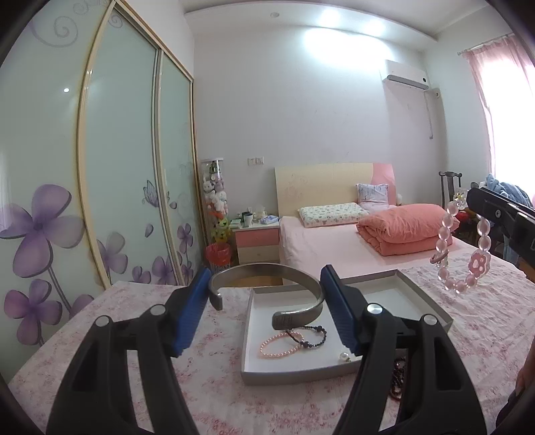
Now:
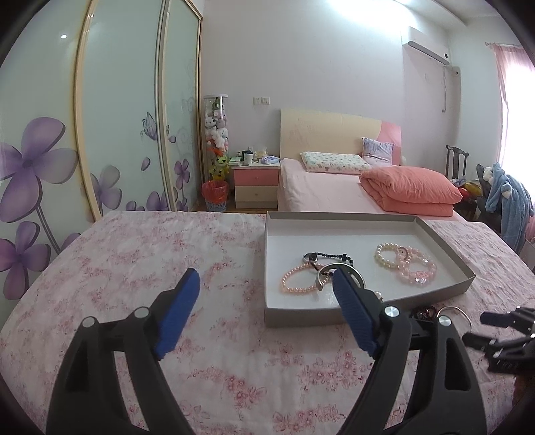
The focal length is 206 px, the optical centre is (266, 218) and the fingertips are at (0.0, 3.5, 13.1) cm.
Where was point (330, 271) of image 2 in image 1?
[302, 341]
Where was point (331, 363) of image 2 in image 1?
[297, 413]
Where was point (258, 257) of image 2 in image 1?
[243, 329]
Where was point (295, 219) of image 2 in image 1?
[278, 292]
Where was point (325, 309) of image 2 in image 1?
[295, 372]
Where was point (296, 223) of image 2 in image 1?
[279, 295]
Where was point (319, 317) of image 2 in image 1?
[289, 378]
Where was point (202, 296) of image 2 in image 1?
[196, 360]
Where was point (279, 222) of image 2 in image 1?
[263, 295]
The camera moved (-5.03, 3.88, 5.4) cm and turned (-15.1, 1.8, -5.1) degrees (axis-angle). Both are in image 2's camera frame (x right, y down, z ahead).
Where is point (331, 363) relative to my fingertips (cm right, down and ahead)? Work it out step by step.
In image 1: (297, 413)
Lens distortion: too large to triangulate
Estimated depth ≈ 15.2 cm
Right of the camera ≈ 6.1 cm
Down from the camera ≈ 13.8 cm
From the fingertips = (right, down, depth) - fingertips = (6.1, 13.8, 15.2) - (0.0, 3.5, 13.1) = (6.1, 10.3, 2.1) cm
Would the fingertips close on that exact spot? no
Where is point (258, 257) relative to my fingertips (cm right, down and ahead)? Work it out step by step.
In image 1: (243, 329)
Lens distortion: too large to triangulate
Estimated depth ≈ 30.0 cm
Right of the camera = (x - centre x) * depth / focal length = (258 - 266) * 30.0 / 206 = -1.2 cm
Down from the camera = (y - centre y) * depth / focal length = (257 - 218) * 30.0 / 206 = 5.7 cm
From the fingertips = (right, down, depth) - fingertips = (-1.2, 5.7, 30.0) - (0.0, 3.5, 13.1) = (-1.2, 2.2, 16.9) cm
Would the fingertips close on that exact spot? no
